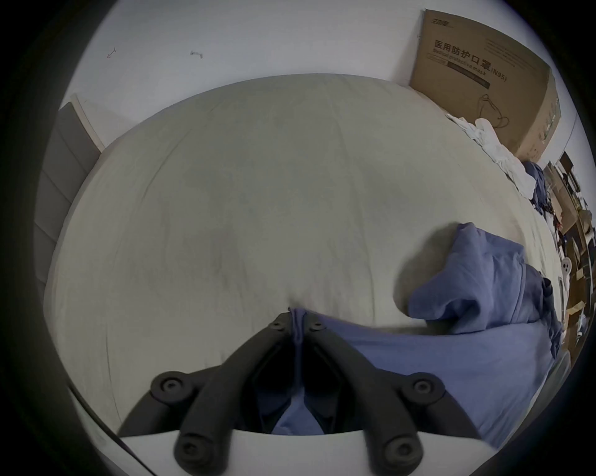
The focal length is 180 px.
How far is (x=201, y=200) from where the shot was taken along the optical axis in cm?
16.6

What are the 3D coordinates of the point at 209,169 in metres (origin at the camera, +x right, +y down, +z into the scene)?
(-0.110, -0.085, 0.189)

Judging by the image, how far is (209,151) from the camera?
0.688ft

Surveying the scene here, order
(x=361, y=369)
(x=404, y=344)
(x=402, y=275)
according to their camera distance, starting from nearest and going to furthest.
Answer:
(x=361, y=369), (x=404, y=344), (x=402, y=275)

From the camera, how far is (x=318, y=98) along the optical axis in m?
0.30

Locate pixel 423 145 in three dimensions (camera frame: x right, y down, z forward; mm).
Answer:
(209, -156, 219)

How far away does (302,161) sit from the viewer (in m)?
0.19

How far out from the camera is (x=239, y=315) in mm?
115

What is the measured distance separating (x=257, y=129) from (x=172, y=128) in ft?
0.80

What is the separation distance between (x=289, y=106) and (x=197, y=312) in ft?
1.16

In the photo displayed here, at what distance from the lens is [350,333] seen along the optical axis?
0.354 feet

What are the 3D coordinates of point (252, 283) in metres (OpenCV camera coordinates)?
(-0.035, 0.034, 0.126)

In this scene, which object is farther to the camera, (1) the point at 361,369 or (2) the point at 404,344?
(2) the point at 404,344

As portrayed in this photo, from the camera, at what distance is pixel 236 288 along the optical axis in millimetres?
125

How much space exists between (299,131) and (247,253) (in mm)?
191

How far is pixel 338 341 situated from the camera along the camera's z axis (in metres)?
0.07

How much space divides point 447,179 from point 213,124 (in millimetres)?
398

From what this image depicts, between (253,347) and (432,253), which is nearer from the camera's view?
(253,347)

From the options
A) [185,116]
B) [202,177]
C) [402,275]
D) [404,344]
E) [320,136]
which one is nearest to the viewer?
[404,344]

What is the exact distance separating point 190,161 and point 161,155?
3.76 inches

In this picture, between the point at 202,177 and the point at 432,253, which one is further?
the point at 202,177

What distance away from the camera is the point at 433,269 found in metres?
0.13

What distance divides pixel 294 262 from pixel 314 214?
4.7 cm
